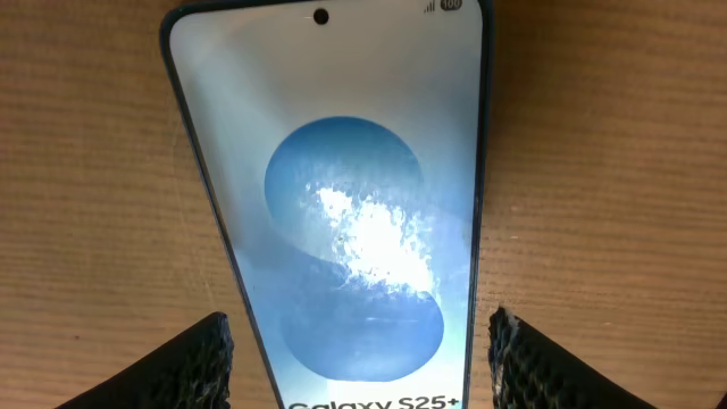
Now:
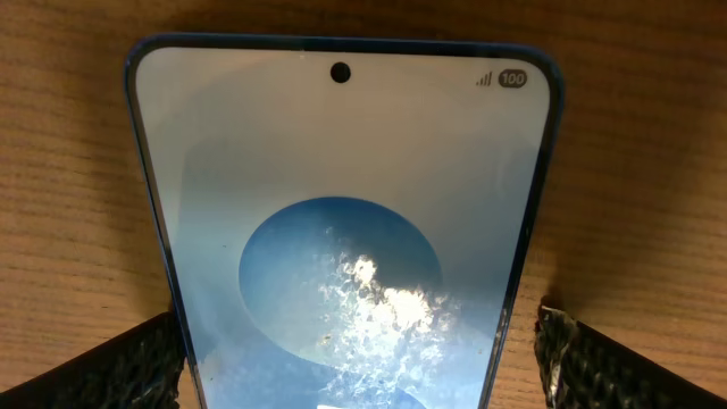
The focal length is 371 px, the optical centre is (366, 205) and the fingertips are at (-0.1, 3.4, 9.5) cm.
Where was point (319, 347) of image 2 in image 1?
[335, 248]
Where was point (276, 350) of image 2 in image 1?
[302, 256]
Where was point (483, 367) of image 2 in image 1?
[468, 251]
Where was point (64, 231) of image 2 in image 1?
[121, 180]
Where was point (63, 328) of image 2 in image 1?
[121, 262]
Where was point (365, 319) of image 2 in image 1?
[367, 219]
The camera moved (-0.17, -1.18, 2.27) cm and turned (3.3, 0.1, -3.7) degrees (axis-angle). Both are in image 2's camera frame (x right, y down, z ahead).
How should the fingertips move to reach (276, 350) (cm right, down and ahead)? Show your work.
Match in image 1: (302, 256)
Lens distortion: small
With the camera's turn undone = (302, 256) rotated by (-3.3, -0.1, 3.7) degrees = (297, 274)
Shift in y = 274 − 350 = -76 px
Pixels from centre = 274 − 205 = 69 px
Depth = (focal length × move down − pixels from centre × move ahead) / shift = (371 × (-1.18) − 69 × 2.27) / (-76) = (-437.78 − 156.63) / (-76) = -594.41 / (-76) = 7.8 cm
Right of the camera = (x − centre x) × depth / focal length = (276 − 366) × 7.8 / 371 = -1.9 cm
Down from the camera = (y − centre y) × depth / focal length = (350 − 205) × 7.8 / 371 = 3.0 cm
Offset = (right, down, depth) − fingertips = (-1.9, 3.0, 7.8) − (-0.1, 3.4, 9.5) = (-1.8, -0.4, -1.7) cm
Is that point where the fingertips would close? yes
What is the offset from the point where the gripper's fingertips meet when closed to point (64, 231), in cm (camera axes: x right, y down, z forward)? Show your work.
Match in image 1: (121, 180)
Lens distortion: small
With the camera's turn undone = (121, 180) rotated by (-3.3, -0.1, 3.7) degrees = (122, 186)
Shift in x = 122 − 64 = 58 px
Pixels from centre = 122 − 366 = -244 px
Depth = (focal length × move right − pixels from centre × move ahead) / shift = (371 × (-0.17) − (-244) × 2.27) / 58 = (-63.07 − (-553.88)) / 58 = 490.81 / 58 = 8.5 cm
Right of the camera = (x − centre x) × depth / focal length = (64 − 366) × 8.5 / 371 = -6.9 cm
Down from the camera = (y − centre y) × depth / focal length = (231 − 205) × 8.5 / 371 = 0.6 cm
Offset = (right, down, depth) − fingertips = (-6.9, 0.6, 8.5) − (-0.1, 3.4, 9.5) = (-6.8, -2.8, -1.0) cm
Is that point where the fingertips would close? no
